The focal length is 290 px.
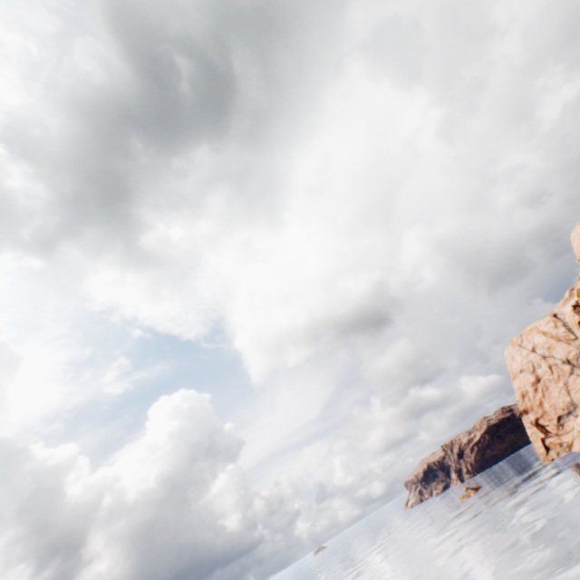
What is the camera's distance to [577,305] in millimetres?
66375

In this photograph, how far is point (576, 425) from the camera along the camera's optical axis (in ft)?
195

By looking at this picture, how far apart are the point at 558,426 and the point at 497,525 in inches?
1720

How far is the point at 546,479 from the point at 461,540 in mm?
21401

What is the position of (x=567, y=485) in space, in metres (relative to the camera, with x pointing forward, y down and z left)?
(47.69, 32.11, -45.68)

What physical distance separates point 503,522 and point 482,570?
56.1ft

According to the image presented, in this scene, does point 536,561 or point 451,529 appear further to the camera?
point 451,529

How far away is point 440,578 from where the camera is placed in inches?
1684

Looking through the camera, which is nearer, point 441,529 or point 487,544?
point 487,544

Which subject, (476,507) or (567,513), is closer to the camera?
(567,513)

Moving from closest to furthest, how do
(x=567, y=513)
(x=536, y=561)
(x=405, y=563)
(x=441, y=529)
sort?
(x=536, y=561), (x=567, y=513), (x=405, y=563), (x=441, y=529)

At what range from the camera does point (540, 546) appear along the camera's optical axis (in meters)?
34.2

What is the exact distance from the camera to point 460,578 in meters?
38.8

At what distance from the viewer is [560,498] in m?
44.1

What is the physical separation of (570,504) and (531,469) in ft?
139

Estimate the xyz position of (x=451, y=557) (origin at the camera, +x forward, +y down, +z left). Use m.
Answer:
(48.09, 44.41, -26.83)

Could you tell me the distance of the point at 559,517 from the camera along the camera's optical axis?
126ft

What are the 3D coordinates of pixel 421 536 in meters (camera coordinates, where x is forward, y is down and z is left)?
(76.81, 65.17, -34.93)

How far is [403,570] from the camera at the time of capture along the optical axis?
189 ft

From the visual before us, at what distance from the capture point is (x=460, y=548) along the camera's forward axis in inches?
1953

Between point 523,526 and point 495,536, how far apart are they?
522 cm

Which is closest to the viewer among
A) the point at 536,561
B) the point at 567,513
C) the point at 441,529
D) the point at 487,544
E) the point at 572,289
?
the point at 536,561

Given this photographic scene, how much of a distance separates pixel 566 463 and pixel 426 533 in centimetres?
3926
